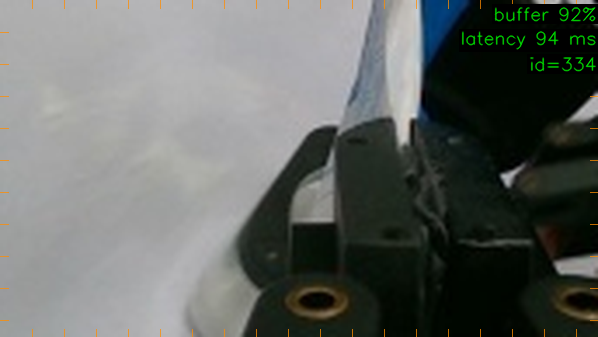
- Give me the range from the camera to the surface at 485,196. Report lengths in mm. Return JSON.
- {"result_mm": 90}
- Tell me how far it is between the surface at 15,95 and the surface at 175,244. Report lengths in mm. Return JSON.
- {"result_mm": 97}
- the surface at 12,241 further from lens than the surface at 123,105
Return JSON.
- {"result": false}
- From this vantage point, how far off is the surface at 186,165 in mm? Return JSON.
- {"result_mm": 354}
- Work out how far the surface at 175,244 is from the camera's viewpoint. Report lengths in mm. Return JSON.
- {"result_mm": 331}
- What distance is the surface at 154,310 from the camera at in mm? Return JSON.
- {"result_mm": 312}
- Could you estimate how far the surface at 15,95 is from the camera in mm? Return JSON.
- {"result_mm": 337}
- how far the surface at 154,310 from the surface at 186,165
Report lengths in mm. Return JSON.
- {"result_mm": 73}
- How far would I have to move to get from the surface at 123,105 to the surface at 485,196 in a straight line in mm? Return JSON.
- {"result_mm": 287}
